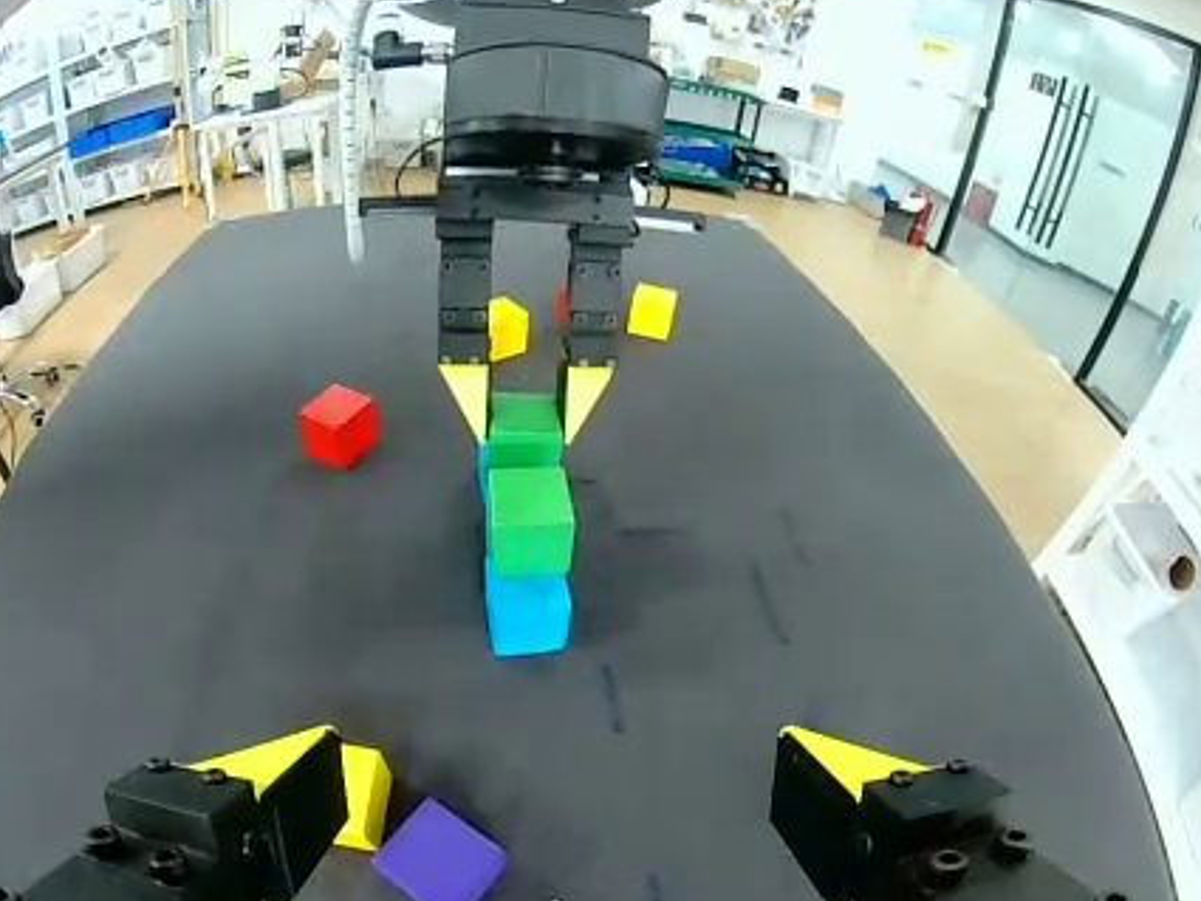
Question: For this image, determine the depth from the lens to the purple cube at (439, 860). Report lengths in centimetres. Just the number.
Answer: 15.4

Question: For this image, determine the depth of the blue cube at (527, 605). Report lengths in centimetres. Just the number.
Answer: 22.2

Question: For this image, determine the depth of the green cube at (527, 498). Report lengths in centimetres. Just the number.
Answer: 21.9

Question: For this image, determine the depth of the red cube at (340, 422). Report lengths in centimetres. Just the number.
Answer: 28.3

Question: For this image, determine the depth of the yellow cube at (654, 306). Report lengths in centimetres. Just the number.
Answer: 41.3

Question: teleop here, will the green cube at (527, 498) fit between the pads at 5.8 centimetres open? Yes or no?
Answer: yes

